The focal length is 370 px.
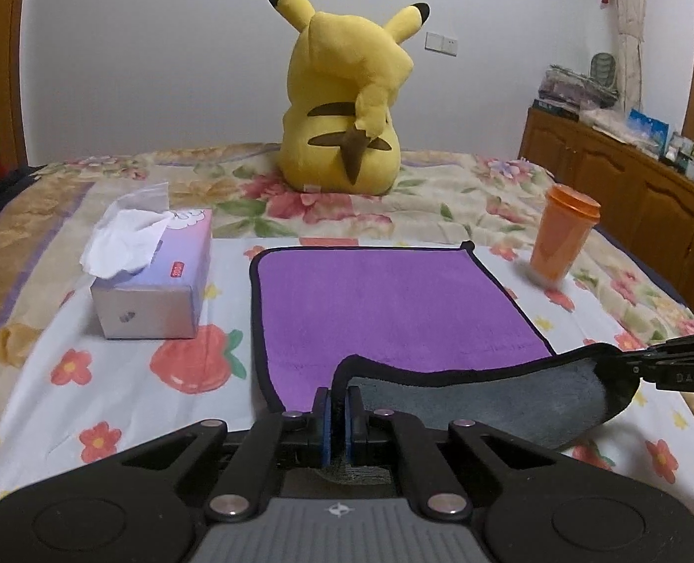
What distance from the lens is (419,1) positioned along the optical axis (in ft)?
4.198

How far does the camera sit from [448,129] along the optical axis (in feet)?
5.511

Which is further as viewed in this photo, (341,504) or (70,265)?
(70,265)

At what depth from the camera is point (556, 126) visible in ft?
4.903

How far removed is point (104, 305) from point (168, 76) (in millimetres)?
1432

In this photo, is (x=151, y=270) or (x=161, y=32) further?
(x=161, y=32)

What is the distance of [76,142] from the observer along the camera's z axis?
4.102ft

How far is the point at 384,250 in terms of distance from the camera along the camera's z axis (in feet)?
1.509

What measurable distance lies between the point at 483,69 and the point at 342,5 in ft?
2.434

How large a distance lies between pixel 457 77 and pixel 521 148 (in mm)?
557

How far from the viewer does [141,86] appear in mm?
1221

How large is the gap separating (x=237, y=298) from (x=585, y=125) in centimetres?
173.3

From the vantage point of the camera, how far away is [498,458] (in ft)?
0.231

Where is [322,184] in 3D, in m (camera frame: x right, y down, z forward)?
(-0.043, -0.172, 0.636)

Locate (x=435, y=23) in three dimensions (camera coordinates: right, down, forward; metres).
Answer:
(0.403, -1.195, 1.353)

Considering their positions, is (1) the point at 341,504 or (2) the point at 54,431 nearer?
(1) the point at 341,504

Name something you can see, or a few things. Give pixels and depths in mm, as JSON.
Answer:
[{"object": "yellow plush toy", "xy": [342, 107], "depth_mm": 598}, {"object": "wooden cabinet", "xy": [634, 186], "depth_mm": 1097}, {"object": "purple towel", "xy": [387, 300], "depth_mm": 367}, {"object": "tissue box", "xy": [153, 285], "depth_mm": 256}, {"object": "orange lidded cup", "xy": [562, 236], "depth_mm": 412}, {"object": "grey underside", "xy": [486, 399], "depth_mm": 213}]

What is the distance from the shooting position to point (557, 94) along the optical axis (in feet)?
4.884
